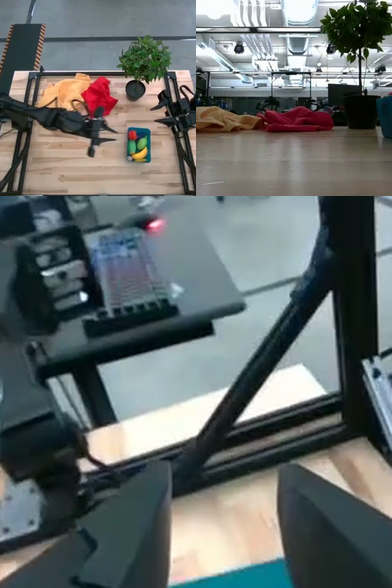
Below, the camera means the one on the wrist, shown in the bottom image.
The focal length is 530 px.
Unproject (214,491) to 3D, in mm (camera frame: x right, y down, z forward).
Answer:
(20, 117, 620)

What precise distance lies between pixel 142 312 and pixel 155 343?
0.180 ft

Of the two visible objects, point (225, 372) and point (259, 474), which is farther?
point (225, 372)

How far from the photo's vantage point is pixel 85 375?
0.90m

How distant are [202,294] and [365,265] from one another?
409 millimetres

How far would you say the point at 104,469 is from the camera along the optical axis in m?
0.64

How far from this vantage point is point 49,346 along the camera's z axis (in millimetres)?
870

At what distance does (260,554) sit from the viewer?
53.5 cm

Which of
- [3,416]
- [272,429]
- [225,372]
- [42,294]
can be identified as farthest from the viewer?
[225,372]

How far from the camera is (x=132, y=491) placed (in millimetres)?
89

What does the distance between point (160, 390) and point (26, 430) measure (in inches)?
67.07

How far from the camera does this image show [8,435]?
0.53 metres

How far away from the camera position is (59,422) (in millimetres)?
541

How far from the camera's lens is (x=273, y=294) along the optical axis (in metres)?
2.77

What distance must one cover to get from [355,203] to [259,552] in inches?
13.82

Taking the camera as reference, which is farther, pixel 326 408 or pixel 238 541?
pixel 326 408

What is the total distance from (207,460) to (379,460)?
19.9 centimetres

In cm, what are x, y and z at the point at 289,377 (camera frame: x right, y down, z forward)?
(13.6, -2.1, 76.9)

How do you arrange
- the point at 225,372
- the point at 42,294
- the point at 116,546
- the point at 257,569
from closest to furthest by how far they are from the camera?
the point at 116,546 → the point at 42,294 → the point at 257,569 → the point at 225,372

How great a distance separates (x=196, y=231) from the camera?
3.850 ft

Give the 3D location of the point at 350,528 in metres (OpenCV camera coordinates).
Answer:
(0.022, 0.019, 0.076)

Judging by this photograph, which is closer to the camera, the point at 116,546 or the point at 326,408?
the point at 116,546

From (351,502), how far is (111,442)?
26.18 inches
